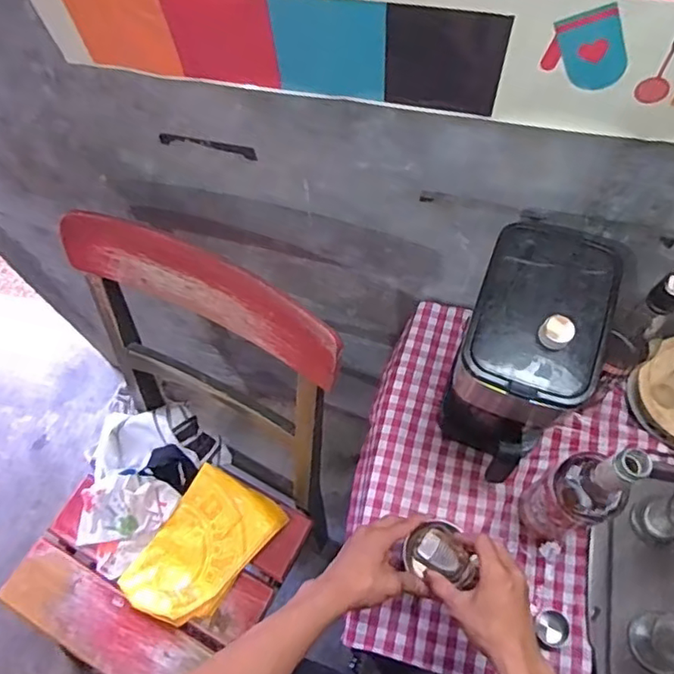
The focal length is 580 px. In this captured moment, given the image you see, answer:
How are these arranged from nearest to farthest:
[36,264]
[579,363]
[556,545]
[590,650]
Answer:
1. [579,363]
2. [590,650]
3. [556,545]
4. [36,264]

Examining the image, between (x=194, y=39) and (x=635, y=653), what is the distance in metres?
0.827

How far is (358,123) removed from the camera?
604 mm

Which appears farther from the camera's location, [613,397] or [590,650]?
[613,397]

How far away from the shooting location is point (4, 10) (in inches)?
23.02

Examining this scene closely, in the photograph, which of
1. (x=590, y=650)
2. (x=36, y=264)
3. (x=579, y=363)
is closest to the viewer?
(x=579, y=363)

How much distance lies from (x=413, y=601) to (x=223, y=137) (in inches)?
23.91

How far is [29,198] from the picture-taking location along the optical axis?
2.934ft

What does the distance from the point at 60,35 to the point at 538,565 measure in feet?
2.652

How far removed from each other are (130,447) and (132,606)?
0.263 m

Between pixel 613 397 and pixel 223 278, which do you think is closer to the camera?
pixel 223 278

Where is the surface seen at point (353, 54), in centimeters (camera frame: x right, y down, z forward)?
(1.5, -26.2, 53.4)

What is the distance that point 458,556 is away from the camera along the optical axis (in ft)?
2.065

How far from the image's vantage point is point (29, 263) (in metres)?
1.080

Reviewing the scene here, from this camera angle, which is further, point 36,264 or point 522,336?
point 36,264

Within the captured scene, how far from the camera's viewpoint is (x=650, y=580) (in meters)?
0.701

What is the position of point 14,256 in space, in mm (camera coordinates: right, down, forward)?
(-594, -148, 1058)

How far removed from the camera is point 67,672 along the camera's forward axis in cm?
124.6

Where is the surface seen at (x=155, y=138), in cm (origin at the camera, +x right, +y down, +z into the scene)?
(-22.4, -24.5, 71.0)

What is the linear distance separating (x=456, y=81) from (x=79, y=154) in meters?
0.511

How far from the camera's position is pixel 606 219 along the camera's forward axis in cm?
64.3

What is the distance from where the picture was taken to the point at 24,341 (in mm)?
1618

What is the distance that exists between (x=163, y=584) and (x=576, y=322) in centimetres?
76.1
